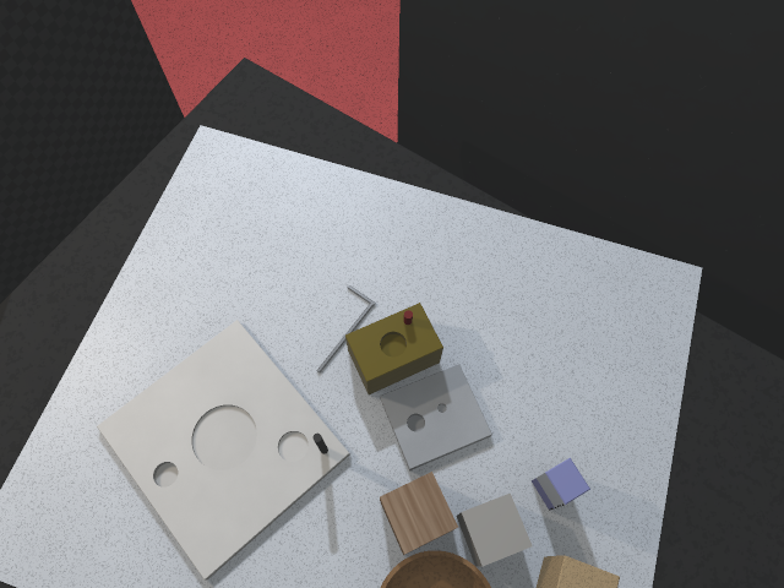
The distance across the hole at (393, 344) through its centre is 0.8 in.
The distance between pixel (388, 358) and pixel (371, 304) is 3.0 in.
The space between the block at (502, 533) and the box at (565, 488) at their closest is 1.1 in.
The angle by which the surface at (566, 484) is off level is 0 degrees.
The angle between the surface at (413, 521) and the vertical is 90 degrees.
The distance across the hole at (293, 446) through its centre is 1.0 in.
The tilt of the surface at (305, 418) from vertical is 90 degrees.
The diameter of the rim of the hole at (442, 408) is 0.3 in.
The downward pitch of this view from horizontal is 67 degrees.
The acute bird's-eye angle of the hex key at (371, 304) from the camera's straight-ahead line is 35 degrees.
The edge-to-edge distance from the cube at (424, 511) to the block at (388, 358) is 3.3 in.
